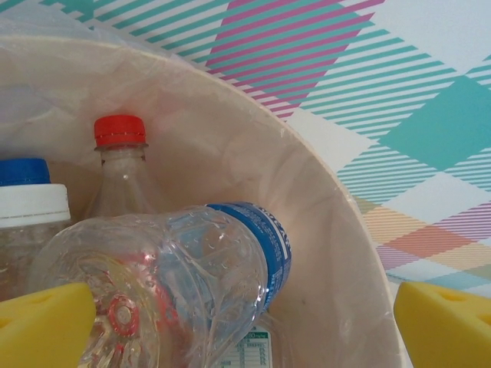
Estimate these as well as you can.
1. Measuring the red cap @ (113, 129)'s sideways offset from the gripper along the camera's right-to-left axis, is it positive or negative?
positive
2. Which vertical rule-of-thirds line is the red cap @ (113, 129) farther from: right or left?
right
